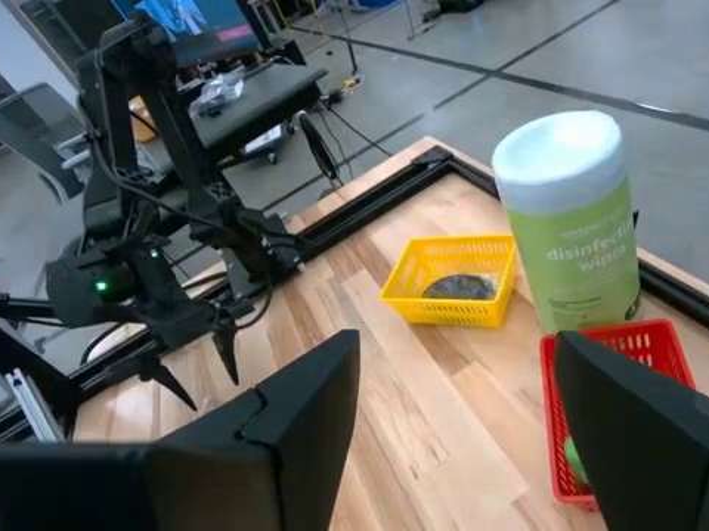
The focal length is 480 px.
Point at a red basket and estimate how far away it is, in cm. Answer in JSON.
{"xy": [643, 339], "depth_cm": 43.2}
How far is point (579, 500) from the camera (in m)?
0.339
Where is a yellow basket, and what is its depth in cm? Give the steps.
Location: (449, 255)
Opposite edges: (387, 280), (513, 280)
Size in the image = 513 − 387 = 126 px
True size ≈ 16.0 cm
Distance = focal length × true size / size in the image = 480 × 16.0 / 126 = 61.0 cm
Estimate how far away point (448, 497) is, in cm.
43.0
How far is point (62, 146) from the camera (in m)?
2.982
